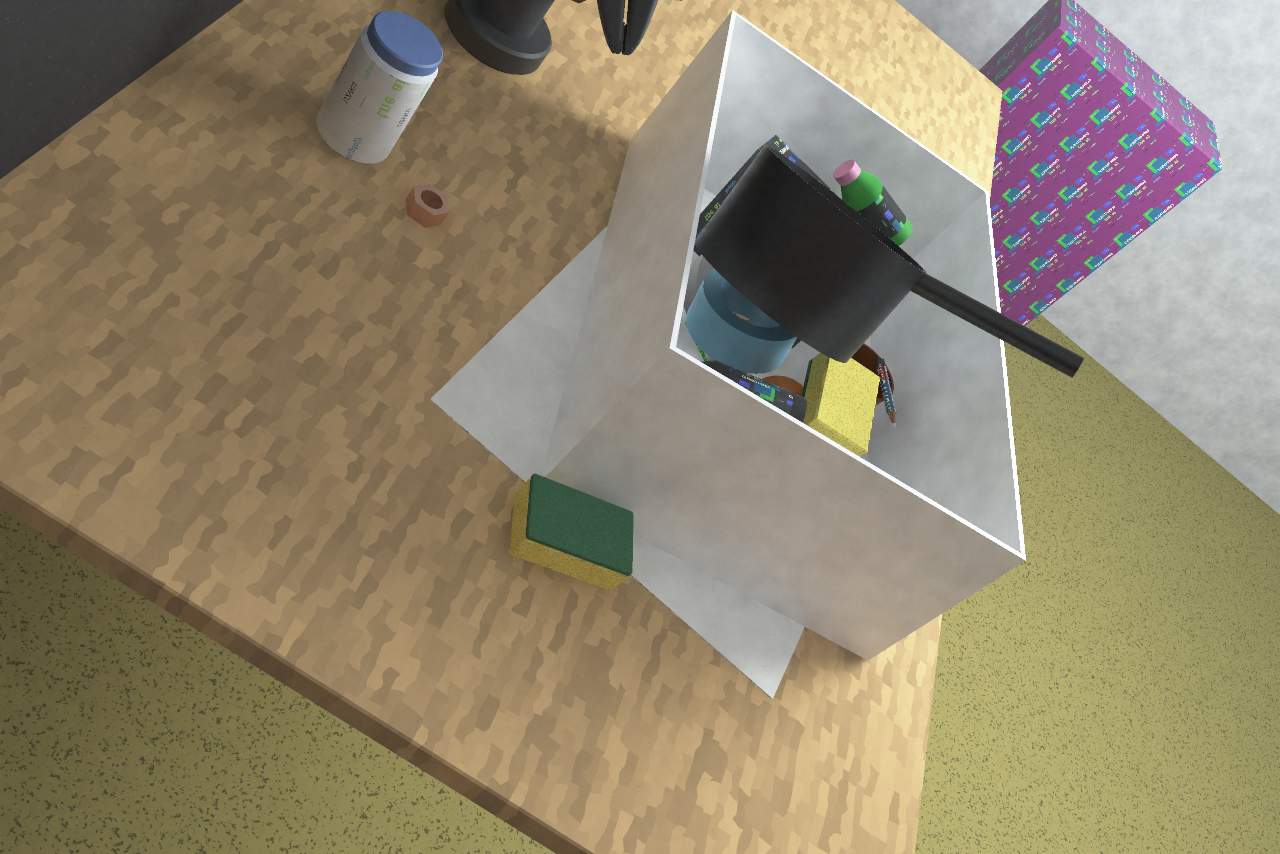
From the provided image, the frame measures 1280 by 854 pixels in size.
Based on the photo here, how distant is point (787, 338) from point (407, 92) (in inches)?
17.73

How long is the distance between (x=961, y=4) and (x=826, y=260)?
113.69 inches

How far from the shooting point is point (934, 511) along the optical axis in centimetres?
112.4

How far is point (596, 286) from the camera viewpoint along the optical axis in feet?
4.466

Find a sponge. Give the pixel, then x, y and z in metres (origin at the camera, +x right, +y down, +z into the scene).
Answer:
(840, 401), at (0.203, -0.026, 1.268)

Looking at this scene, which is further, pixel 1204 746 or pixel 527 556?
pixel 1204 746

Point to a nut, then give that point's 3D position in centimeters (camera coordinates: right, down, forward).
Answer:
(427, 205), at (-22.2, -23.1, 130.5)

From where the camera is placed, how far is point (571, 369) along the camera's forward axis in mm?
1277

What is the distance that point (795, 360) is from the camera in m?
1.520

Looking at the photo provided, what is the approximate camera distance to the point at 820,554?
46.73 inches

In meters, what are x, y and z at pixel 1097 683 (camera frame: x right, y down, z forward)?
(1.167, 0.654, 3.192)

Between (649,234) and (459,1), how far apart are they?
0.441 m

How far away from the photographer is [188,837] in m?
1.744

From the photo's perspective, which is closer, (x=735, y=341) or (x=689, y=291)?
(x=735, y=341)

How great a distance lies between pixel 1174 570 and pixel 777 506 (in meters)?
3.008

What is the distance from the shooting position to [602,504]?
1.152 m

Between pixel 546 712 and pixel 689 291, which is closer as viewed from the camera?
pixel 546 712

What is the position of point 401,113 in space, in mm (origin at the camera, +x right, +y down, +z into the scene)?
(-236, -310, 1237)

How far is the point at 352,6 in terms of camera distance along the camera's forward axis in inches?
56.09
